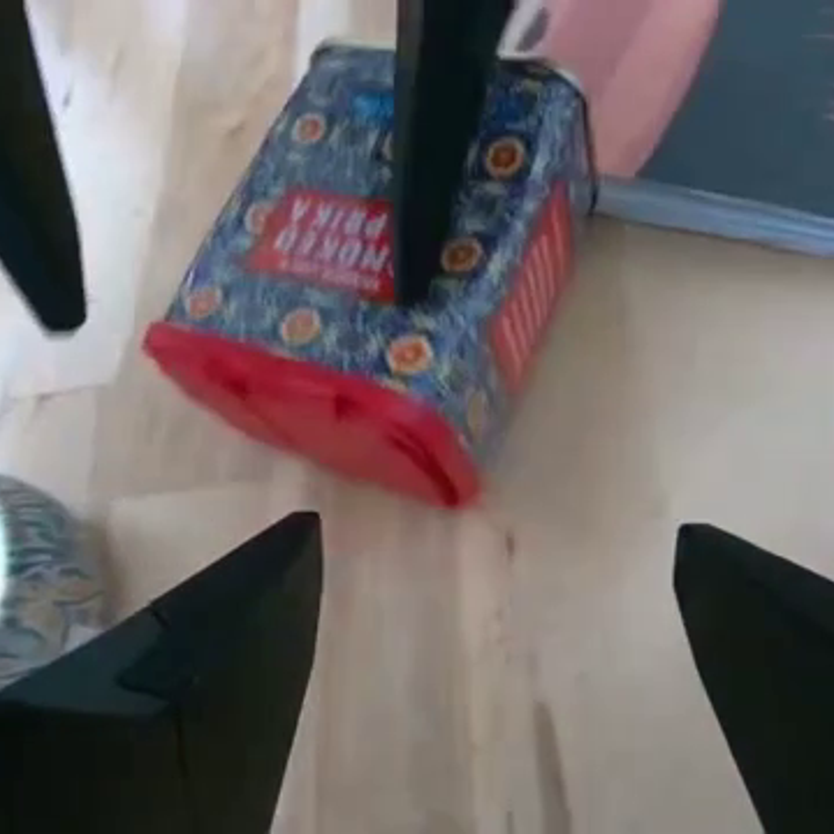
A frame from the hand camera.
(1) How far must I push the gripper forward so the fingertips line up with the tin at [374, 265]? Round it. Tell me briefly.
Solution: 4 cm in the pointing direction.
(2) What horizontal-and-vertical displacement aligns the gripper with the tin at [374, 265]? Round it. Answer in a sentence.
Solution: The move is 2 cm left and 3 cm up.
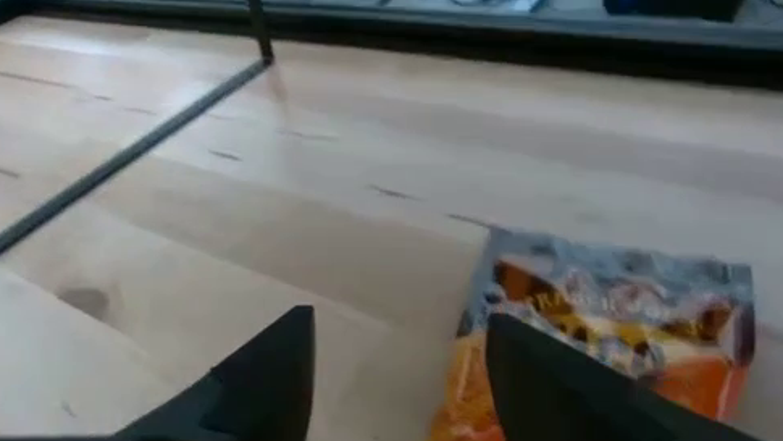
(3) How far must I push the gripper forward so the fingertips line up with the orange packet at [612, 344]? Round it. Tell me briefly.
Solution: 3 cm in the pointing direction.
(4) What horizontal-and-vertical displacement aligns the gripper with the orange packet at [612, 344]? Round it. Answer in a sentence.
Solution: The move is 6 cm right and 2 cm down.
